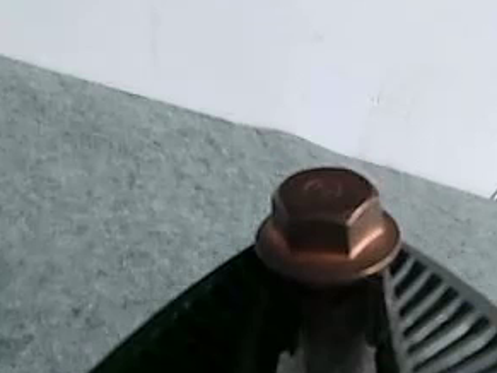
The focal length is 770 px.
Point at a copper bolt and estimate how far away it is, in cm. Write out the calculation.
Pixel: (327, 233)
Edge pixels: (271, 203), (396, 256)
Span in pixels = √((396 - 271)² + (256 - 203)²) = 136 px
Physical span ≈ 2.3 cm
Depth = focal length · physical span / span in pixels = 770 · 2.3 / 136 = 13.0 cm
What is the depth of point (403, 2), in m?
0.567
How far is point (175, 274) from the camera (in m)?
0.367
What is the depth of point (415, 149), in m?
0.669
